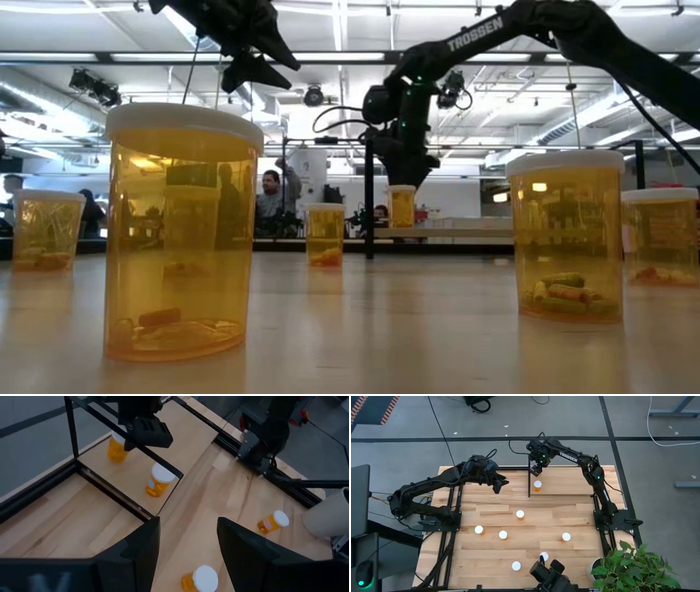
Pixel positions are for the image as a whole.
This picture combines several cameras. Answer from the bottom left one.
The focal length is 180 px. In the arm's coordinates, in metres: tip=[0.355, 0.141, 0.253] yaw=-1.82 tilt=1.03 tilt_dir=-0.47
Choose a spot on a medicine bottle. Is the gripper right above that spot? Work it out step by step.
Medicine bottle: pixel (116, 447)
Spot straight below the gripper: (130, 591)
Error right in the image ≈ -0.079 m
Error up in the image ≈ 0.231 m
Image right, in the arm's axes = (cos(yaw), sin(yaw)) = (cos(-1.82), sin(-1.82)) = (-0.247, -0.969)
Image up, in the arm's axes = (-sin(yaw), cos(yaw)) = (0.969, -0.247)
Move = error right × image right + error up × image up = -0.079 × (-0.247, -0.969) + 0.231 × (0.969, -0.247) = (0.243, 0.019) m
New position = tip + move = (0.355, 0.141) + (0.243, 0.019) = (0.598, 0.160) m
Distance to move = √(0.243² + 0.019²) = 0.244 m
Lined up (within 0.02 m)? 0.244 ≥ 0.02, so no
